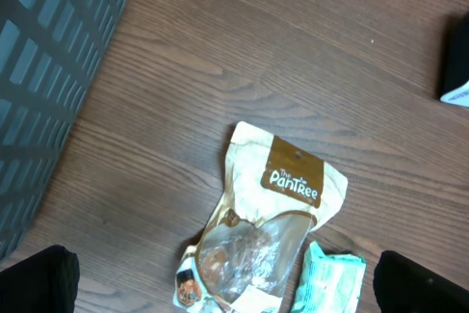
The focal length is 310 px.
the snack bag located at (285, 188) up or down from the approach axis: down
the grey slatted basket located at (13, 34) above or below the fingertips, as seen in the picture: above
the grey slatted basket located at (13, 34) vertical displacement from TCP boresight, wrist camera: 5.7 centimetres up
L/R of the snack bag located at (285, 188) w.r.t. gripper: right
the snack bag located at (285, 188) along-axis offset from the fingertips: 21.1 centimetres
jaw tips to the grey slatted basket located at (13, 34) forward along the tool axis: 10.4 centimetres
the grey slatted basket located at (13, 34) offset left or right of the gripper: 11.1 centimetres to the left
